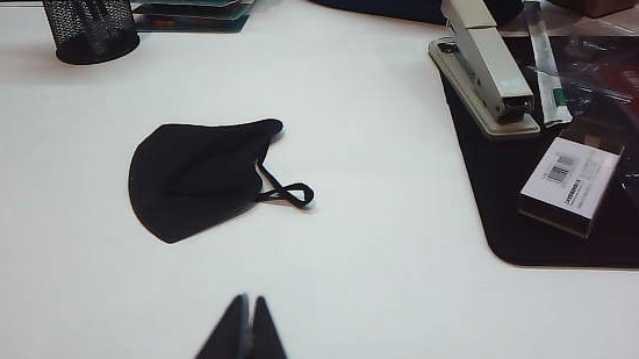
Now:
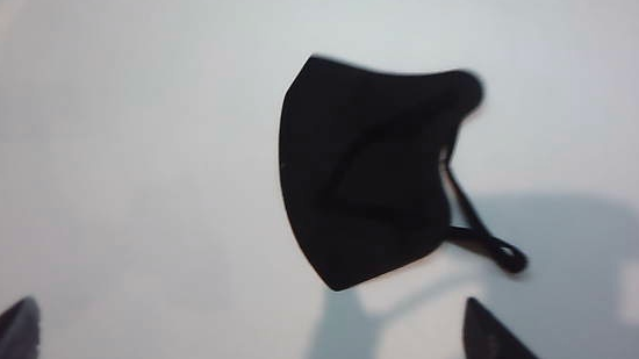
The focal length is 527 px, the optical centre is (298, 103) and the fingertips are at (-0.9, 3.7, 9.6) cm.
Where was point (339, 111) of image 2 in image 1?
[181, 147]
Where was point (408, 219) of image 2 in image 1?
[230, 193]
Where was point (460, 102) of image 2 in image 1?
[268, 132]
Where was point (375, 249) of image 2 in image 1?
[204, 214]
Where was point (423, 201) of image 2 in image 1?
[241, 183]
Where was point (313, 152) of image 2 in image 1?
[158, 170]
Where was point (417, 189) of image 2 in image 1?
[237, 177]
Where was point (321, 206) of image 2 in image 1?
[161, 197]
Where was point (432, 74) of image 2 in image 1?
[249, 123]
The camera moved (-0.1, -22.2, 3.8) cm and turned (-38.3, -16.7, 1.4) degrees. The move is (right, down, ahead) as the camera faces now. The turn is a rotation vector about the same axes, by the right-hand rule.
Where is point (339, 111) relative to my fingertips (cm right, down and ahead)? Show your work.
In image 1: (181, 147)
Lens distortion: small
Corrected for the turn = (181, 147) rotated by (38.3, 16.7, -1.4) degrees = (332, -244)
Shift in y = -244 - 111 = -355 px
Pixels from centre = -244 - 103 = -347 px
Depth = (focal length * move down - pixels from centre * move ahead) / shift = (527 * (-22.2) - (-347) * 3.8) / (-355) = (-11699.4 - (-1318.6)) / (-355) = -10380.8 / (-355) = 29.2 cm
Right of the camera = (x - centre x) * depth / focal length = (339 - 298) * 29.2 / 527 = 2.3 cm
Down from the camera = (y - centre y) * depth / focal length = (111 - 103) * 29.2 / 527 = 0.4 cm
Offset = (right, down, depth) - fingertips = (2.3, 0.4, 29.2) - (-0.9, 3.7, 9.6) = (3.2, -3.3, 19.6) cm
If I closed now, would that point be between the fingertips? no
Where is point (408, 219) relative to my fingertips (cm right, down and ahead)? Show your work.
In image 1: (230, 193)
Lens distortion: small
Corrected for the turn = (230, 193) rotated by (38.3, 16.7, -1.4) degrees = (390, -188)
Shift in y = -188 - 219 = -407 px
Pixels from centre = -188 - 103 = -291 px
Depth = (focal length * move down - pixels from centre * move ahead) / shift = (527 * (-22.2) - (-291) * 3.8) / (-407) = (-11699.4 - (-1105.8)) / (-407) = -10593.6 / (-407) = 26.0 cm
Right of the camera = (x - centre x) * depth / focal length = (408 - 298) * 26.0 / 527 = 5.4 cm
Down from the camera = (y - centre y) * depth / focal length = (219 - 103) * 26.0 / 527 = 5.7 cm
Offset = (right, down, depth) - fingertips = (5.4, 5.7, 26.0) - (-0.9, 3.7, 9.6) = (6.3, 2.0, 16.4) cm
If I closed now, would that point be between the fingertips? no
